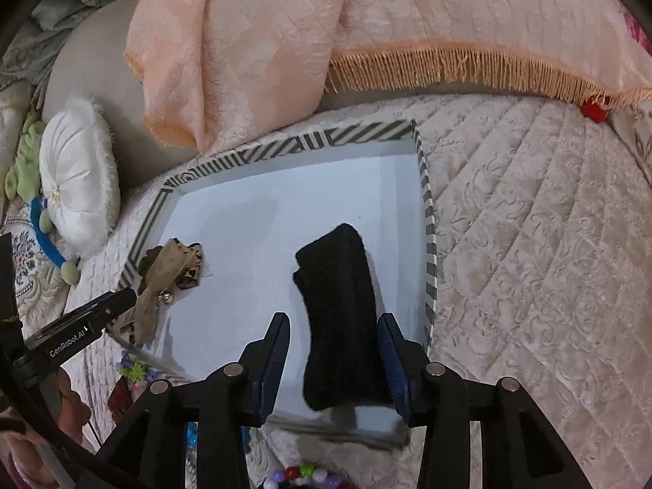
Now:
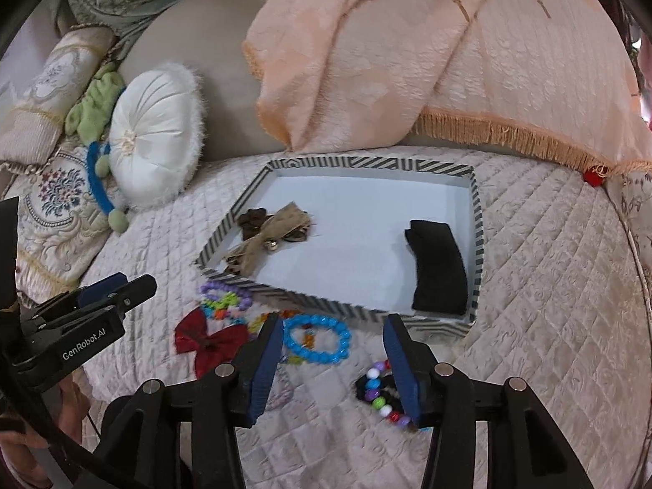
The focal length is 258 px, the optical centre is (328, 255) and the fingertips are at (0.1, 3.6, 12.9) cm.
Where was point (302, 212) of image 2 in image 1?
[186, 248]
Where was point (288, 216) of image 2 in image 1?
[169, 260]
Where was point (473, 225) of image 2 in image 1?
[423, 222]
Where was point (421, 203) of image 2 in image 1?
[345, 194]
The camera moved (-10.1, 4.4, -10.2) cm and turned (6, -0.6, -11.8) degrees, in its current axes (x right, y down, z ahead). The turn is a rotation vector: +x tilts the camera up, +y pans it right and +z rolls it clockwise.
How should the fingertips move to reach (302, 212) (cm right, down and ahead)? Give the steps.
Match in image 1: (186, 248)
Lens distortion: too large to triangulate
Estimated depth ≈ 32.1 cm
Right of the camera ≈ -3.4 cm
Down from the camera ≈ -5.4 cm
Offset = (right, down, depth) - fingertips = (-3.4, -5.4, 32.1) - (0.1, 3.6, 12.9) = (-3.5, -9.0, 19.2) cm
Between the fingers? no
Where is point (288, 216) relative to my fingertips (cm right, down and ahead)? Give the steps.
Match in image 1: (169, 260)
Lens distortion: too large to triangulate
Estimated depth ≈ 31.9 cm
Right of the camera ≈ -5.1 cm
Down from the camera ≈ -4.9 cm
Offset = (right, down, depth) - fingertips = (-5.1, -4.9, 31.9) - (0.1, 3.6, 12.9) = (-5.2, -8.5, 19.0) cm
Between the fingers? no
